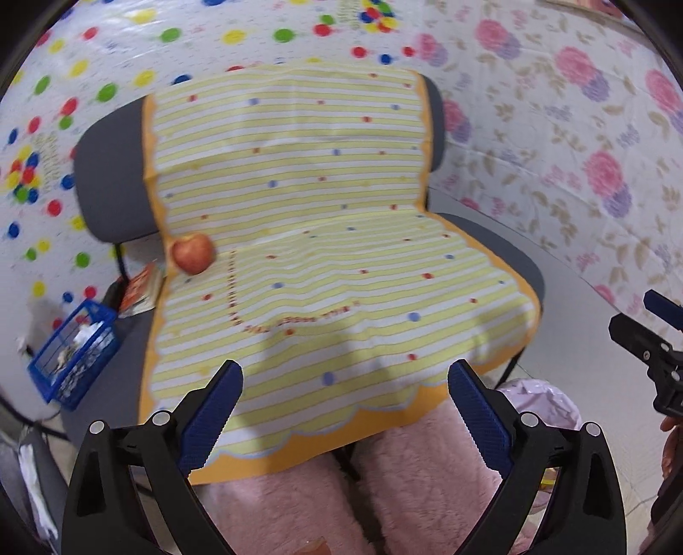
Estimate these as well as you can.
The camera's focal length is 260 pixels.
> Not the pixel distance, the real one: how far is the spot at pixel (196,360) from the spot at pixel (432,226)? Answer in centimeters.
Around 48.5 cm.
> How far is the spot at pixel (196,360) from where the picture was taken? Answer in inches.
Close to 10.7 in.
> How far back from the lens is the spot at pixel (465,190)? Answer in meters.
Close to 0.729 m.
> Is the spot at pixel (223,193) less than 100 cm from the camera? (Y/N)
Y
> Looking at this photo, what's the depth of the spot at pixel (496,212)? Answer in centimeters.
It's about 66.0 cm away.
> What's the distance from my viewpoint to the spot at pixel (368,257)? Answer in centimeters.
It's 42.4 cm away.
